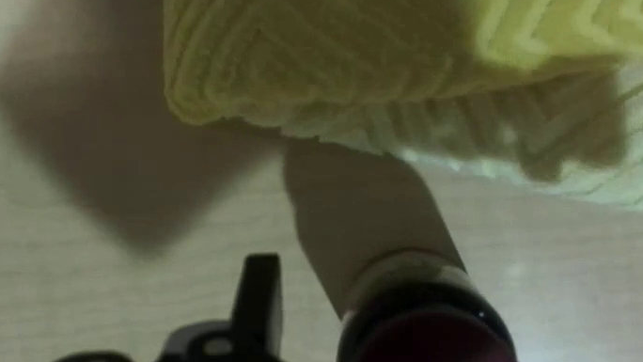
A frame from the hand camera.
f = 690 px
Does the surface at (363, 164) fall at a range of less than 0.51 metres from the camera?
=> yes
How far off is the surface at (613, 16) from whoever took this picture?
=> 0.175 metres
